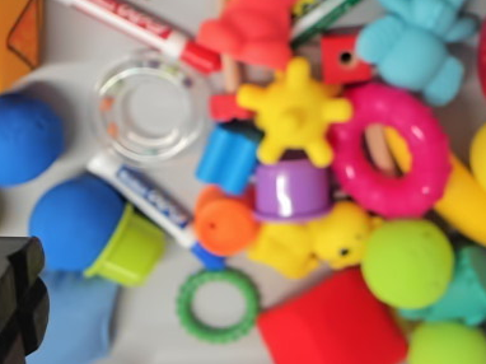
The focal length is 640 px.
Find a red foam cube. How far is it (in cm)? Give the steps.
Position in the image: (341, 65)
Edge pixels: (345, 33), (348, 82)
Size in the image = sqrt((348 - 345)^2 + (82 - 33)^2) = 49 px
Real size: about 3.3 cm
Depth = focal length * real size / size in the image = 640 * 3.3 / 49 = 43.1 cm
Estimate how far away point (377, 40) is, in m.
0.406
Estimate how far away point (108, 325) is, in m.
0.507
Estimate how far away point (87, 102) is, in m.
0.456
